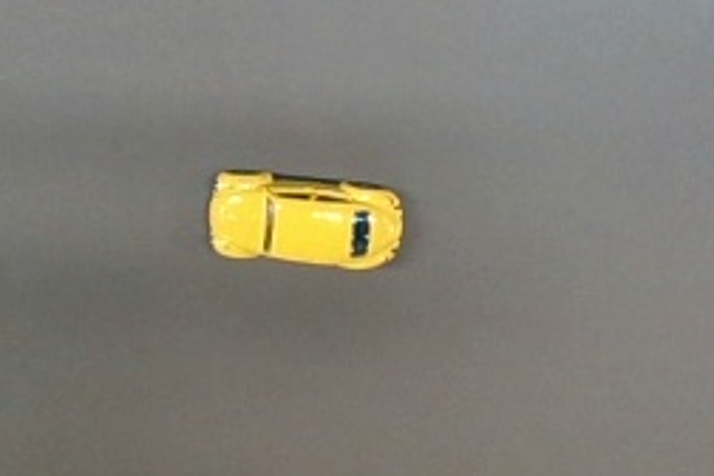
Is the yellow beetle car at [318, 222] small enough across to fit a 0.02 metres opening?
nope

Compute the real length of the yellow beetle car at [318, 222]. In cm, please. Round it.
10 centimetres

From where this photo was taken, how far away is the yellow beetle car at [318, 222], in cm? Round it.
58 centimetres

